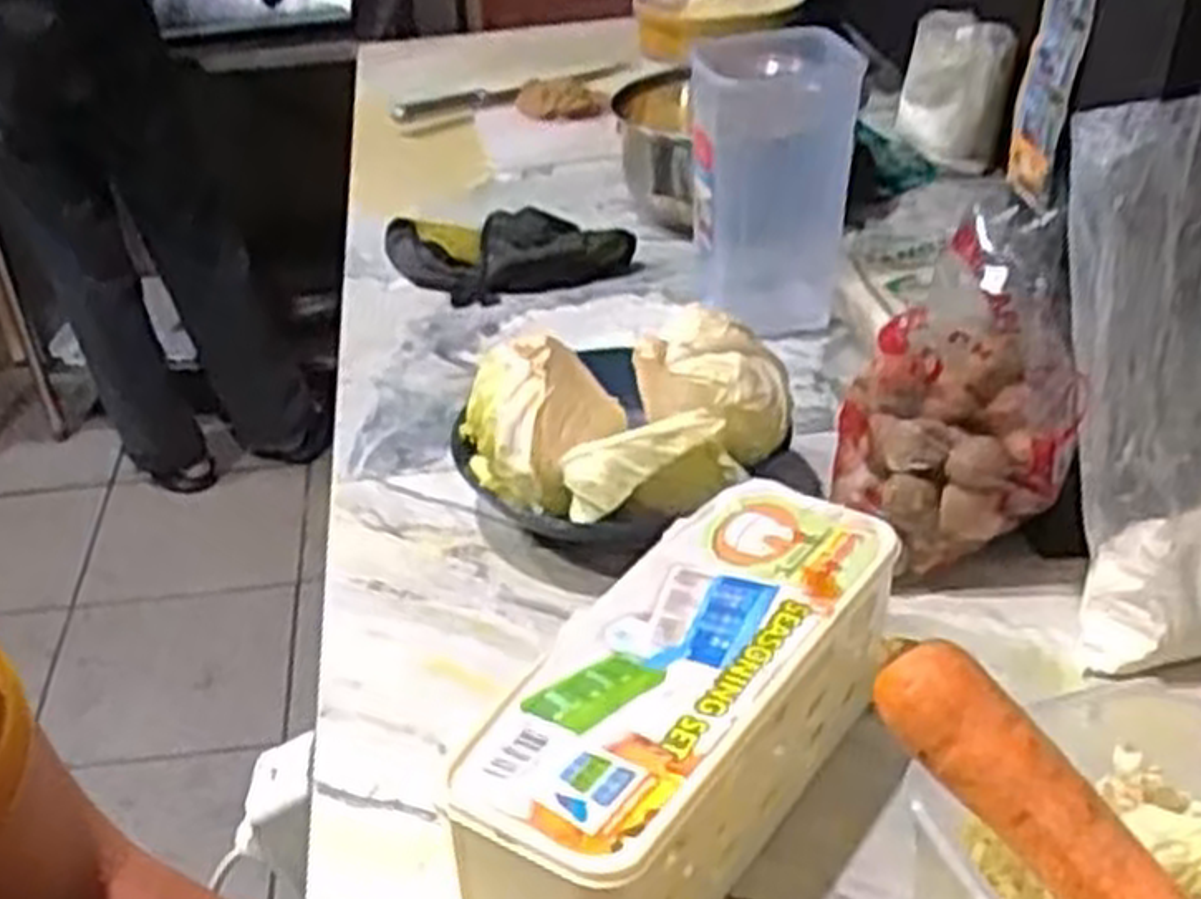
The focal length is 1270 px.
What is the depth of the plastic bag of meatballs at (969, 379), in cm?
65.0
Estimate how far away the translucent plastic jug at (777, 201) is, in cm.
90.7
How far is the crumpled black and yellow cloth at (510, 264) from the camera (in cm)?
101.8
